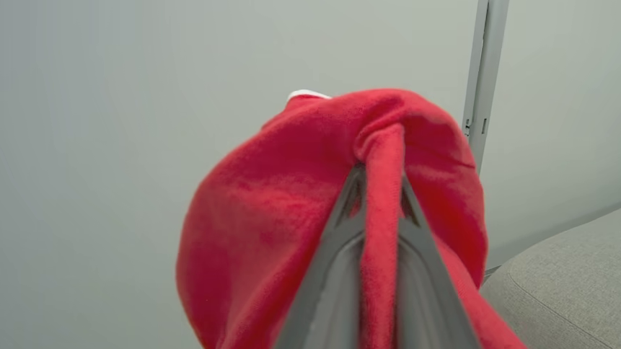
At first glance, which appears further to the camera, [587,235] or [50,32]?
[587,235]

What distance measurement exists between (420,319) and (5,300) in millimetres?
608

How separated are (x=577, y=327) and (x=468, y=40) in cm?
50.6

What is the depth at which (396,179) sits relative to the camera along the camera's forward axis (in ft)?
0.270

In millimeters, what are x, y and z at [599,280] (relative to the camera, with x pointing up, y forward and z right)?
(-146, 422, 387)

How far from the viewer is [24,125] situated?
436mm

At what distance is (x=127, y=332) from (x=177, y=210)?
206mm

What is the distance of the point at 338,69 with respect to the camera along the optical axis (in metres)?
0.549

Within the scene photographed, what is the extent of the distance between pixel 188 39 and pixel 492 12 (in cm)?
54.5

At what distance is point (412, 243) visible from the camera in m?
0.074

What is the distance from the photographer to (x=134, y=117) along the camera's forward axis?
1.557 ft

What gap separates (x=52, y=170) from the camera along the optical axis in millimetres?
464

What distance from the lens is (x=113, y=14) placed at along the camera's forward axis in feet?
1.388

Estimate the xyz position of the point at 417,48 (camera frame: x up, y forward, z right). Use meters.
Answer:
(0.222, 0.589, 0.189)

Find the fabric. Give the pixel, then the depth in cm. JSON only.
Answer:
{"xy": [265, 252], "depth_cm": 10.1}

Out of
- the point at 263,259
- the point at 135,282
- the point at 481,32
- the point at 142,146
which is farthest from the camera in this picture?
the point at 481,32

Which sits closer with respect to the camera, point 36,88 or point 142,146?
point 36,88

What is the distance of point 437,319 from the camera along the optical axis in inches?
2.40
